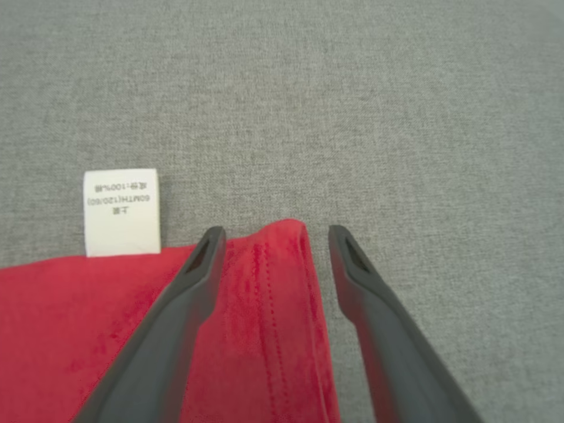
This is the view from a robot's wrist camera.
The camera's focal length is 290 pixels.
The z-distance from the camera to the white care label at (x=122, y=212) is 10.4 cm.
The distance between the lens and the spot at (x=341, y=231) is 10.4 cm.
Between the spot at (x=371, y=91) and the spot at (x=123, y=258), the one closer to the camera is the spot at (x=123, y=258).
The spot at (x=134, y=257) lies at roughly 10.6 cm from the camera.
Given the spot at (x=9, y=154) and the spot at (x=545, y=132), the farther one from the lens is the spot at (x=545, y=132).
